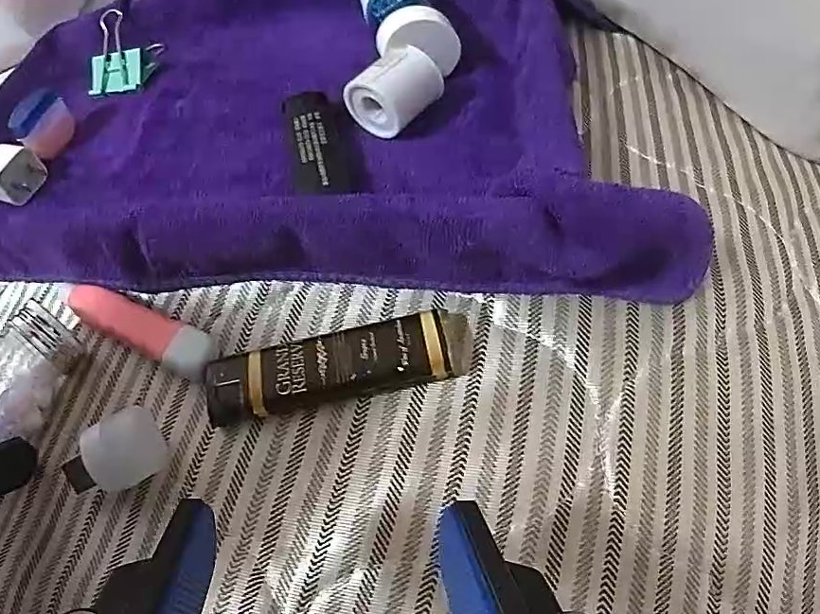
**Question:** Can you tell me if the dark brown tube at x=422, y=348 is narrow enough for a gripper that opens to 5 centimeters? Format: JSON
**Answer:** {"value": true}

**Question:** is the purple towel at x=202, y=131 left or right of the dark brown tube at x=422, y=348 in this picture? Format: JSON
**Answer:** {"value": "left"}

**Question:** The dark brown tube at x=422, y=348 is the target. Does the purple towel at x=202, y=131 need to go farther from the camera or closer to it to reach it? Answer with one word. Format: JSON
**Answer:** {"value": "closer"}

